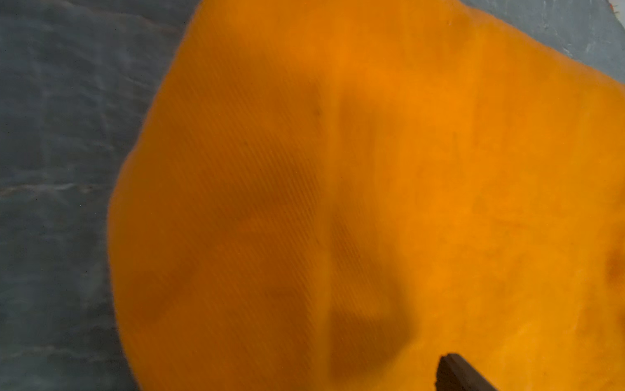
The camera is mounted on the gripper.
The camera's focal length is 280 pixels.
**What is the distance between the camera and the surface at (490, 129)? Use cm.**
11.5

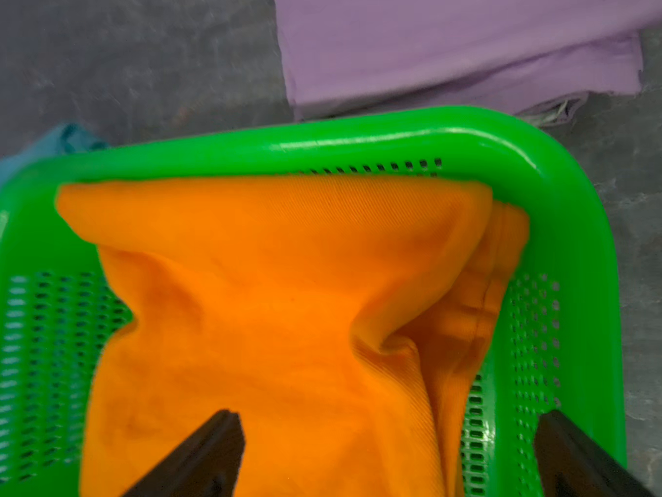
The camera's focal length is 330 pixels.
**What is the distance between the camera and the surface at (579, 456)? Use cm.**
6.5

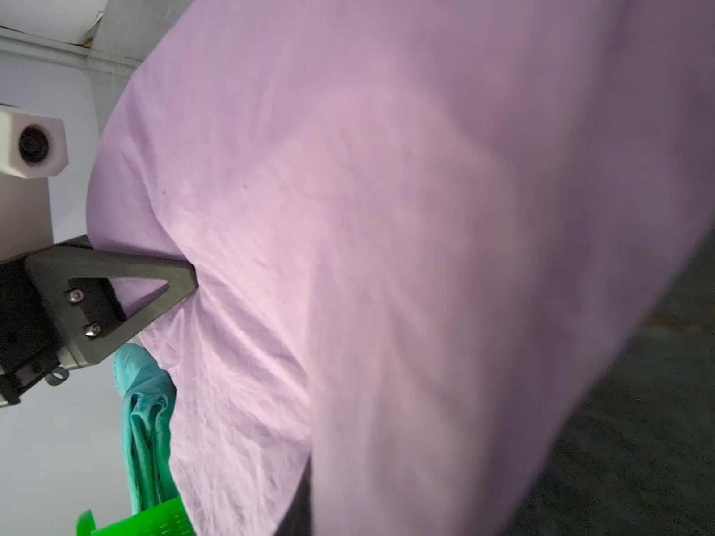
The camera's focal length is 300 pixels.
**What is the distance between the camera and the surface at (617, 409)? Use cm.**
7.2

